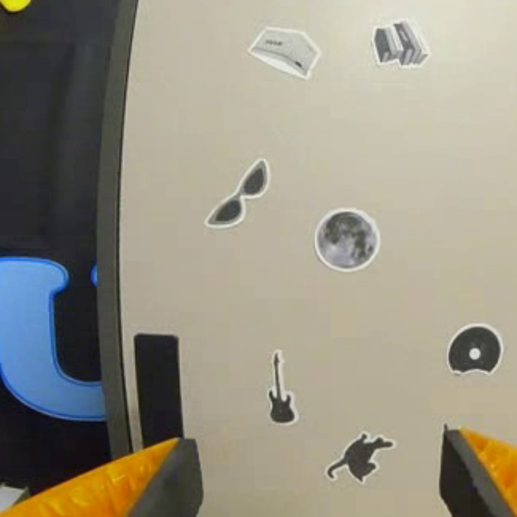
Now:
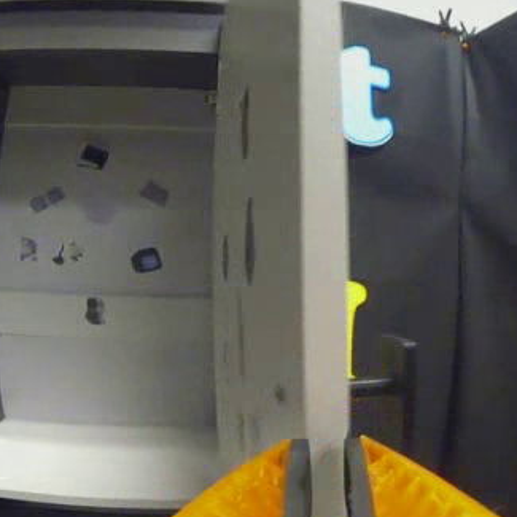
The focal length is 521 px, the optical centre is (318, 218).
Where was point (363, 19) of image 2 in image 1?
out of view
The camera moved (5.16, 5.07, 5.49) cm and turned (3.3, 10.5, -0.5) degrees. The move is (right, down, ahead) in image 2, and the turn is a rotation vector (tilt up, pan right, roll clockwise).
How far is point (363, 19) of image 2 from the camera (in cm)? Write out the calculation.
Same point in image 1: out of view, so can't triangulate
Depth ≈ 131.7 cm
